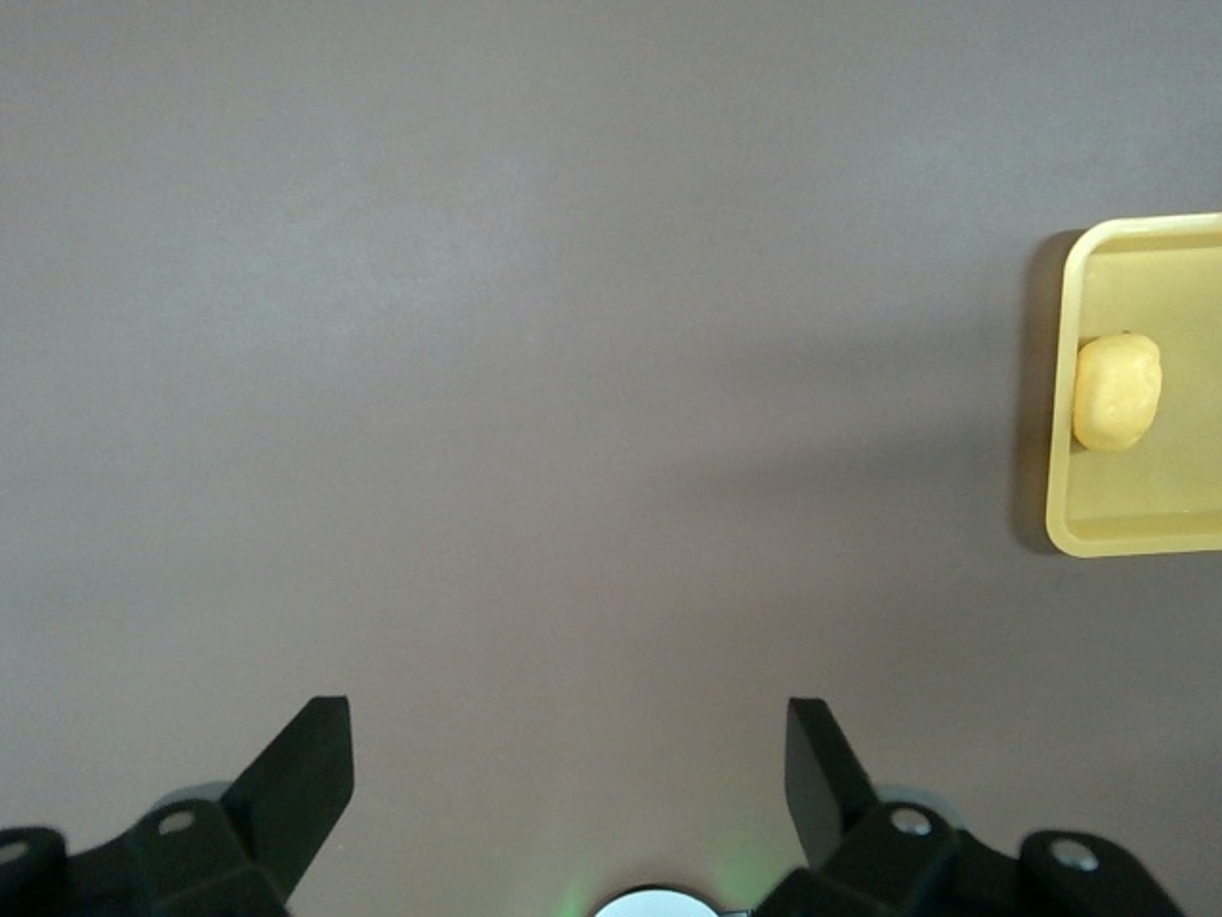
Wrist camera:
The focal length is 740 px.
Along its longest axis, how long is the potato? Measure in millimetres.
about 89 mm
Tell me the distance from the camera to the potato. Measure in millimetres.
about 543 mm
